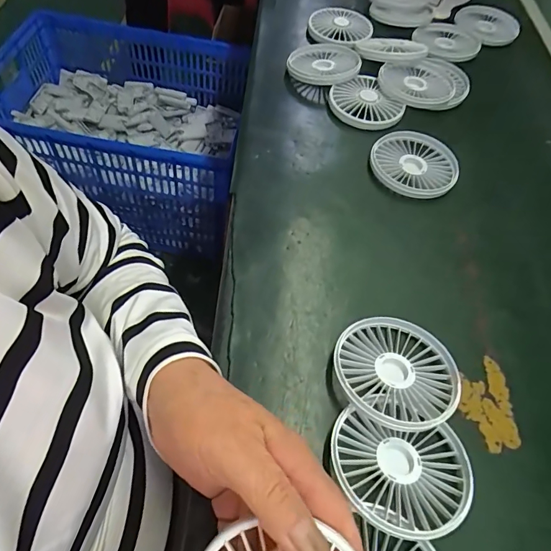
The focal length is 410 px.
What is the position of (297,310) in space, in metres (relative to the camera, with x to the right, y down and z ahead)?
(0.018, 0.029, 0.343)

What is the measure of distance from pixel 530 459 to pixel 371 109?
0.367 m

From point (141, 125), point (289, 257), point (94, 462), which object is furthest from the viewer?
point (141, 125)

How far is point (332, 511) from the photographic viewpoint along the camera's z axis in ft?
0.663

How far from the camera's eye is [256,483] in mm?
182

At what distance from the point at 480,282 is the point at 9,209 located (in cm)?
36.9

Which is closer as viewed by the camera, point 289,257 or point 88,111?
point 289,257

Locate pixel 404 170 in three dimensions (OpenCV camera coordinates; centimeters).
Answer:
(13.5, -11.1, 44.3)

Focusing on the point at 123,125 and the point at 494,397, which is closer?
the point at 494,397

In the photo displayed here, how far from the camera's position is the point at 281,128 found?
1.484 feet

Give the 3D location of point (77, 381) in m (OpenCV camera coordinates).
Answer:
(-0.111, 0.059, 0.224)

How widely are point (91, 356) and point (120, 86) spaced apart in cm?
110.4

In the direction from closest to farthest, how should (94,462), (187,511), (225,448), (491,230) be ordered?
(225,448), (94,462), (187,511), (491,230)

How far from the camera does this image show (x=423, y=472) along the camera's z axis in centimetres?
27.7

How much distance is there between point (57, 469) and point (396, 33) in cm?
63.6

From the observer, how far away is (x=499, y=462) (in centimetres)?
30.1

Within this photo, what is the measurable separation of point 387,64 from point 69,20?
94.8cm

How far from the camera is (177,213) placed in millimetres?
1031

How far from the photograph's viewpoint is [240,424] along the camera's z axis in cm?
19.5

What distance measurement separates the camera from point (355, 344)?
1.069ft

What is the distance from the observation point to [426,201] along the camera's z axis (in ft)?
1.417

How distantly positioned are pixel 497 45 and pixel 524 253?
0.404m

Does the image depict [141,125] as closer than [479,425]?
No
